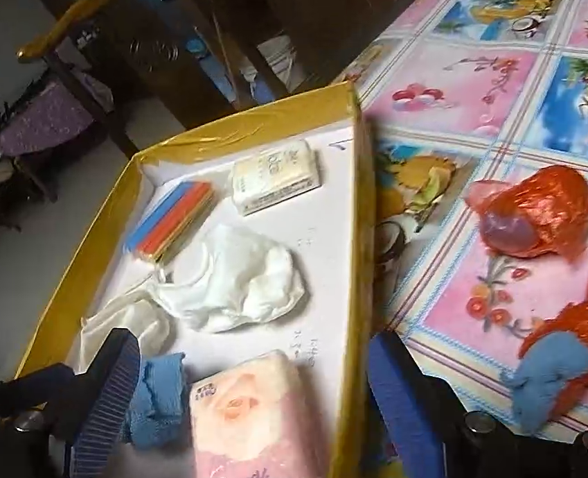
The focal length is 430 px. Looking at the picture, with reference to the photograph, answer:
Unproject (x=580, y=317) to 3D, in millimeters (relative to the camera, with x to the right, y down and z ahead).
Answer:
(113, 31, 138)

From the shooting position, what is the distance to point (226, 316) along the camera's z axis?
0.823ft

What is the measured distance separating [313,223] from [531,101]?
19.3 cm

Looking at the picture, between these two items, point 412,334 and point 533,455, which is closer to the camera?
point 533,455

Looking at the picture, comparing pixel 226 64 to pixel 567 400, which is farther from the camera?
pixel 226 64

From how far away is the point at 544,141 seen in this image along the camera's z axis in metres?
0.247

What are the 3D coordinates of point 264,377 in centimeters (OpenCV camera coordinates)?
(-1.3, 6.6, 19.4)

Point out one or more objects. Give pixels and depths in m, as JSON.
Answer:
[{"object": "floral tablecloth", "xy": [486, 84], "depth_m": 0.314}, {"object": "blue cloth", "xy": [158, 399], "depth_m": 0.203}]

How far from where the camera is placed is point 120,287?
334 millimetres

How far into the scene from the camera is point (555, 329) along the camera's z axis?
5.61 inches

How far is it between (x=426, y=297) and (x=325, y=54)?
1.682 metres

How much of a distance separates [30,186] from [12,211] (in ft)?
1.639

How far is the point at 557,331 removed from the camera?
0.141 meters

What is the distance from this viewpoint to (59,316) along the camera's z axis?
0.951 ft

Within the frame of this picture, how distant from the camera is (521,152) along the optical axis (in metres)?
0.252

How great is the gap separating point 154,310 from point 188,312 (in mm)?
28

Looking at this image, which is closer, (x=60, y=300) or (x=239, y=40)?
(x=60, y=300)

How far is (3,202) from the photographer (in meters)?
3.306
